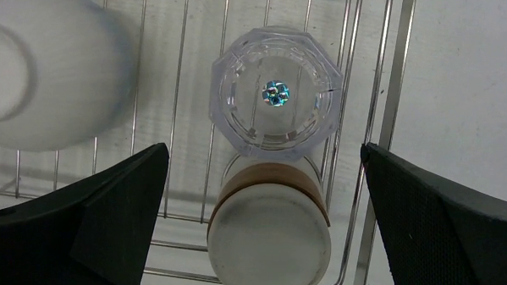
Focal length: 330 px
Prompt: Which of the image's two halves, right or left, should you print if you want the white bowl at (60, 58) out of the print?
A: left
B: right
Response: B

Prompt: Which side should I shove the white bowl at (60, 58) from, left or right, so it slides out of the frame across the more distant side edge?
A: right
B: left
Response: B

